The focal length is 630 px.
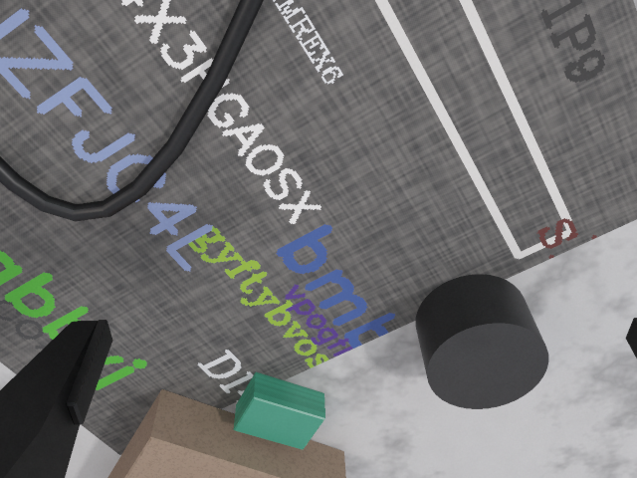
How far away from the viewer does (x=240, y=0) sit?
192mm

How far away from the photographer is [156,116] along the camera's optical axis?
21.7 centimetres

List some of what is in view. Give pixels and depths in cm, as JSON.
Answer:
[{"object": "block", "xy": [280, 411], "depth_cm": 28.0}, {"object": "cap", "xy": [480, 343], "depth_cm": 24.0}]

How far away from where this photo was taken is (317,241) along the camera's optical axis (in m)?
0.248

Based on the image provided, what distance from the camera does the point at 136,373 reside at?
0.941 ft

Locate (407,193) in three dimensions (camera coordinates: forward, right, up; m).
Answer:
(0.237, 0.033, 0.017)

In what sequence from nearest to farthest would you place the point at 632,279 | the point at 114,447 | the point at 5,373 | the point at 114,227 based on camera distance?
1. the point at 114,227
2. the point at 632,279
3. the point at 5,373
4. the point at 114,447

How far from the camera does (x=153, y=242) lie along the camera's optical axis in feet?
0.809

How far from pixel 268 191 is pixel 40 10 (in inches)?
3.72

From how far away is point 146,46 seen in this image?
0.667 feet

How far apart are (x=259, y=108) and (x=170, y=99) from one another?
1.18 inches

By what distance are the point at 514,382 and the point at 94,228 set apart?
17.6cm

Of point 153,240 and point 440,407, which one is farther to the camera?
point 440,407

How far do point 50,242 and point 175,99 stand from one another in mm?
80

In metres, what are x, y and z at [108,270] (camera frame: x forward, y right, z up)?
(0.254, -0.084, -0.013)

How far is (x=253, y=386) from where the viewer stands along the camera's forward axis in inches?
11.09

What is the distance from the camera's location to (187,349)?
0.916 ft

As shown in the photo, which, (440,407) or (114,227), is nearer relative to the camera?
(114,227)
